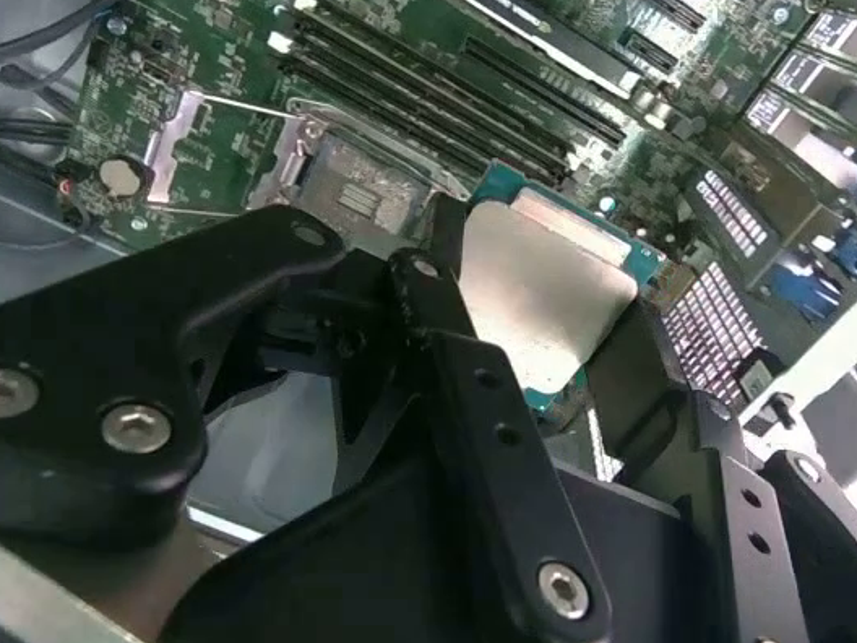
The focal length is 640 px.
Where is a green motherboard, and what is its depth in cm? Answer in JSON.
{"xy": [593, 57], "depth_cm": 24.0}
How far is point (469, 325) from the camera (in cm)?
10.0
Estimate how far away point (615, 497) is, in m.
0.090
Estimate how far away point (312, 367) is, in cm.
10.4
